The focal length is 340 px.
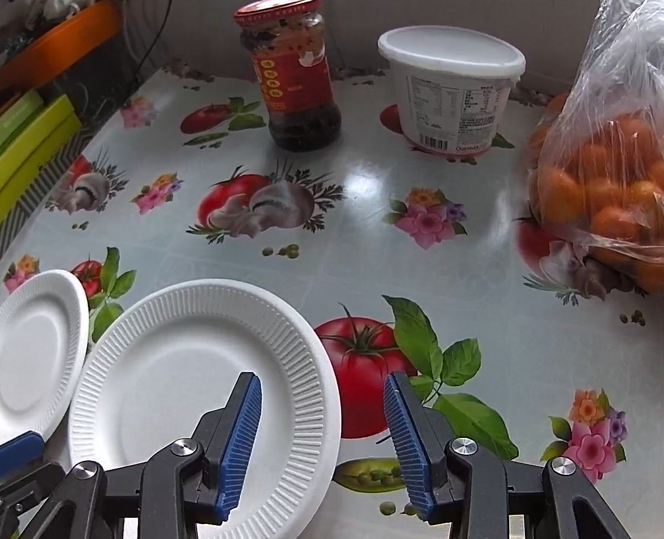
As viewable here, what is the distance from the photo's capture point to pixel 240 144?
32.1 cm

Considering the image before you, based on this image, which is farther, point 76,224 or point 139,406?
point 76,224

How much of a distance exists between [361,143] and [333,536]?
0.956 ft

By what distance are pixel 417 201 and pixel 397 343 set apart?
11.1cm

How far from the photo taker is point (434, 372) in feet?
0.556

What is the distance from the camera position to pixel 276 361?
174 millimetres

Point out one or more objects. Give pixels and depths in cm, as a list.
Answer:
- white tub (451, 85): 20.5 cm
- chili sauce jar (295, 75): 23.3 cm

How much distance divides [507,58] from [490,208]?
0.119m

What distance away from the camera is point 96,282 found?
0.244 m

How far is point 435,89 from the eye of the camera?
0.215m

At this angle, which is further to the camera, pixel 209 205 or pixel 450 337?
pixel 209 205

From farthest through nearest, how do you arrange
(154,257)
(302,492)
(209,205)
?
(209,205)
(154,257)
(302,492)

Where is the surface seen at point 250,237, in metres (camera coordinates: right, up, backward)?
(-0.059, 0.024, -0.242)

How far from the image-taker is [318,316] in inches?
7.79

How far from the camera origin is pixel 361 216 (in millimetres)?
238

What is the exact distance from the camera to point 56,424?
16.3 cm

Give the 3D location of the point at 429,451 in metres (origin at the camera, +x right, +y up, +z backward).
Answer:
(0.024, -0.044, -0.073)

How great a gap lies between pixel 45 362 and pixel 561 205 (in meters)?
0.408
